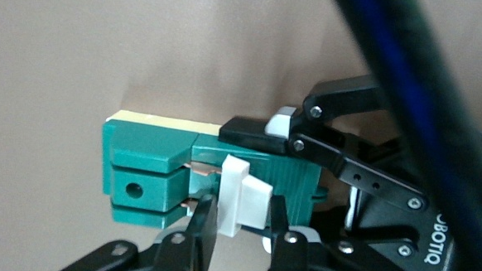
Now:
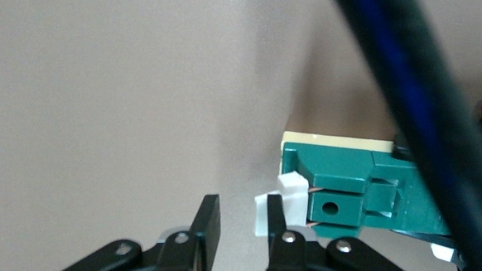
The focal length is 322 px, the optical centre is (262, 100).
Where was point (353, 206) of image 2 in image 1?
[158, 189]
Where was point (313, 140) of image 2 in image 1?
[145, 120]
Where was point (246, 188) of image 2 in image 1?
[84, 174]
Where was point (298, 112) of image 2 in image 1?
[134, 90]
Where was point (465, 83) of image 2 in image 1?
[300, 67]
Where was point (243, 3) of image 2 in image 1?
out of view
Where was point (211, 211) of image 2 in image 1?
on the gripper
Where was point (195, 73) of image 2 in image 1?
[22, 40]
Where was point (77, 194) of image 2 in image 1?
out of view
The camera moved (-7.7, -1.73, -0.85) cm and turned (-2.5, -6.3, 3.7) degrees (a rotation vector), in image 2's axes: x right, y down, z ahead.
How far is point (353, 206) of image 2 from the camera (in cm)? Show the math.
Match in image 1: (158, 189)
Lens distortion: small
With the camera's turn undone = (158, 189) rotated by (2.5, 6.3, -3.7) degrees = (202, 177)
Parallax in x = 202 - 353 = -151 px
Pixels from centre = 202 - 262 = -60 px
Depth = (focal length · move right - pixels from centre · move ahead) / parallax = (322 · (-7.7) - (-60) · (-0.85)) / (-151) = (-2479.4 - 51) / (-151) = -2530.4 / (-151) = 16.8 cm
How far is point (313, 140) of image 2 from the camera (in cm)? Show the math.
Match in image 1: (145, 120)
Lens distortion: small
With the camera's turn undone = (145, 120) rotated by (2.5, 6.3, -3.7) degrees = (185, 112)
Parallax in x = 185 - 313 = -128 px
Pixels from centre = 185 - 262 = -77 px
Depth = (focal length · move right - pixels from centre · move ahead) / parallax = (322 · (-7.7) - (-77) · (-0.85)) / (-128) = (-2479.4 - 65.45) / (-128) = -2544.85 / (-128) = 19.9 cm
